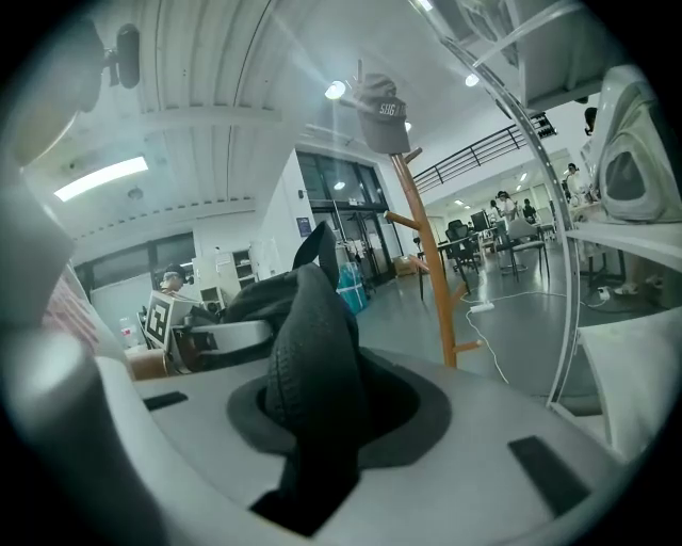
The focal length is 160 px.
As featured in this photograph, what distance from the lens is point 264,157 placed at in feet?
5.632

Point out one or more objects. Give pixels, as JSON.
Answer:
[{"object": "grey cap", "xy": [380, 107]}]

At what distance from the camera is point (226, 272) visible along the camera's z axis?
2.047 meters

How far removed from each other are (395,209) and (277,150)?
15.364 feet

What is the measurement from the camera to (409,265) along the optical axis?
4653 millimetres

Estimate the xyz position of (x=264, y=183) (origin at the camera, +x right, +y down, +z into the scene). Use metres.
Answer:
(-1.176, -1.356, 2.197)

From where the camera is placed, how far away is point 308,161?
13.481 ft

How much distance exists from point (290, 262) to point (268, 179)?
1522 millimetres

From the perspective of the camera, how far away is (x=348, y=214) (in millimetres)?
4502

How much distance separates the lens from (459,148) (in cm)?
384.2

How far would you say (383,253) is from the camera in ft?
16.386

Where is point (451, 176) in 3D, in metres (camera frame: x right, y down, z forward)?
(3.805, -3.238, 4.401)

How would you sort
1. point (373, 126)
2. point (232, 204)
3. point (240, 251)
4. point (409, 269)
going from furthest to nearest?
point (409, 269) > point (232, 204) > point (240, 251) > point (373, 126)

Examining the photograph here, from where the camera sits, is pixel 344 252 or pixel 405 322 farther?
pixel 344 252

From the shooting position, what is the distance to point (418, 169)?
16.943ft

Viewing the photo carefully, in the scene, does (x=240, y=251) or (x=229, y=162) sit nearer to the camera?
(x=229, y=162)

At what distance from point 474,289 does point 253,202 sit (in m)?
3.975

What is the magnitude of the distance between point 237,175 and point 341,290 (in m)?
2.467
